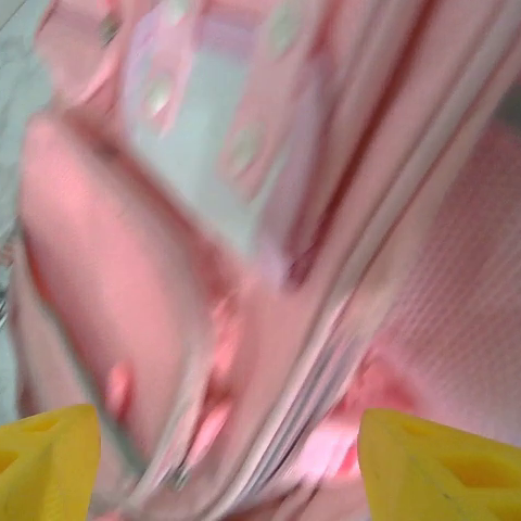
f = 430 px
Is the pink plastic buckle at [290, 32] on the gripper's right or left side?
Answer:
For the pink plastic buckle at [290, 32], it's right.
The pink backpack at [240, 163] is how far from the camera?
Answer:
That's 13 centimetres.
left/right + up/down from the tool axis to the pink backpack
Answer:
Slide 0 centimetres to the right and 5 centimetres up.
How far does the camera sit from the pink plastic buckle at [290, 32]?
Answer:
I'd say 11 centimetres.
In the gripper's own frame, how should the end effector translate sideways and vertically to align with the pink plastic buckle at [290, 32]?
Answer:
The in-plane displacement from the gripper axis to the pink plastic buckle at [290, 32] amounts to 2 centimetres to the right and 8 centimetres up.
